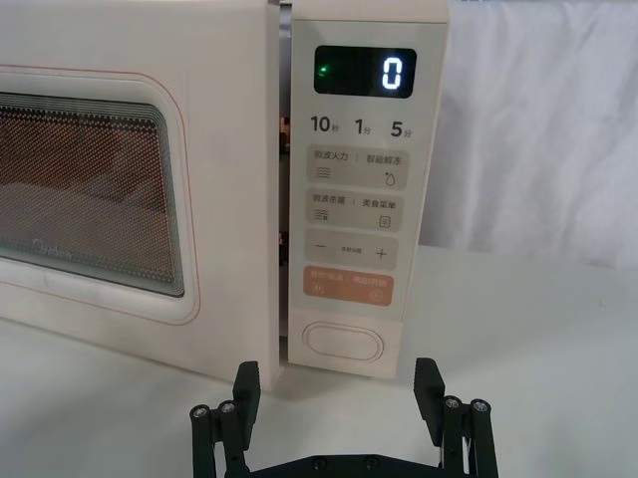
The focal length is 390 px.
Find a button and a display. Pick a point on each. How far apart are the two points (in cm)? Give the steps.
Button: at (340, 341), depth ~ 28.1 cm
Display: at (346, 70), depth ~ 20.9 cm
Difference in the image plane ~ 16.3 cm
Depth difference = 28.1 - 20.9 = 7.2 cm
Distance = sqrt(difference in the image plane**2 + depth difference**2) = sqrt(16.3**2 + 7.2**2) = 17.8 cm
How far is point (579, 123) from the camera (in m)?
0.518
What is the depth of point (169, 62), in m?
0.191
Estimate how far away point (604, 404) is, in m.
0.296
